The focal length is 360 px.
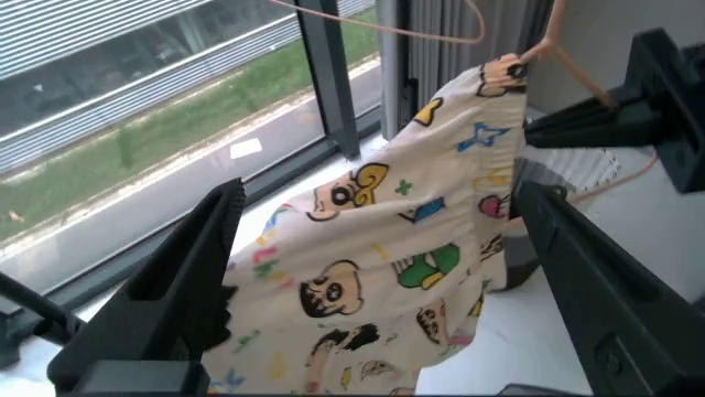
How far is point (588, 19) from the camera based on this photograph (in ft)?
4.812

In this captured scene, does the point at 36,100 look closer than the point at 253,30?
Yes

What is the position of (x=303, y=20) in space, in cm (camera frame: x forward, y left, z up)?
(135.5, 17.3, 68.9)

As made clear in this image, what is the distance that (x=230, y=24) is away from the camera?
1200 millimetres

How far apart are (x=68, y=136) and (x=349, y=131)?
99.3cm

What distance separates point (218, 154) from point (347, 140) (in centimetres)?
54.5

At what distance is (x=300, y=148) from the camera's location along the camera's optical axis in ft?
5.429

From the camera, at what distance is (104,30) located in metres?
1.002

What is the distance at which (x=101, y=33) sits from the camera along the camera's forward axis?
1.003 m

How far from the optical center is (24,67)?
94.8 centimetres

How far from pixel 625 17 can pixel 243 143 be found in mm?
1584

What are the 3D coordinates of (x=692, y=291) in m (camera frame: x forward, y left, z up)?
(1.143, -1.106, -0.289)

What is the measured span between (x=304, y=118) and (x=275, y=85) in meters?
0.219

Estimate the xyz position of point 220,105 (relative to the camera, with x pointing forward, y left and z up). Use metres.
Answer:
(1.336, 0.478, 0.359)

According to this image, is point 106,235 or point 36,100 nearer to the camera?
point 36,100

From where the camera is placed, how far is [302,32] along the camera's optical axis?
1.376 m

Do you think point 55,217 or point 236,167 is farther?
point 236,167

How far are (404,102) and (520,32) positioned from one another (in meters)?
0.726

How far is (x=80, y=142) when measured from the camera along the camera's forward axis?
112.3 centimetres

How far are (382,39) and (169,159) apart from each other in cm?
91.4

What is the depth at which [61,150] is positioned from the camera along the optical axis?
1.104 metres
